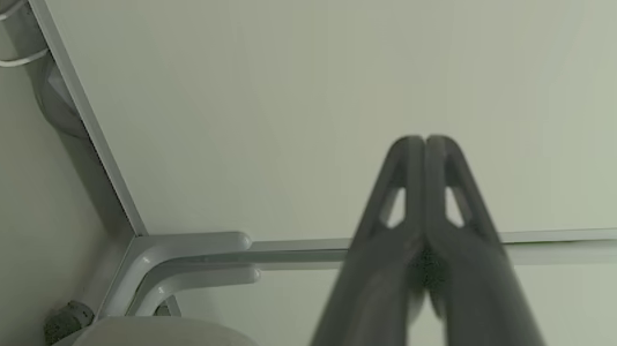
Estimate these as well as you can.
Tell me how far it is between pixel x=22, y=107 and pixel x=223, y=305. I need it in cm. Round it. They're about 48 cm apart.
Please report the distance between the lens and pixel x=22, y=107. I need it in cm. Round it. Roughly 85 cm.
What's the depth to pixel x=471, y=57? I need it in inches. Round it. That's 28 in.
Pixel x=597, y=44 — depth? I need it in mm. It's 653 mm away.
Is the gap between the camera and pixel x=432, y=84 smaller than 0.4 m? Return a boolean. False
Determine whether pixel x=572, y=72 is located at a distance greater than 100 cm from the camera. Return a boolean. False
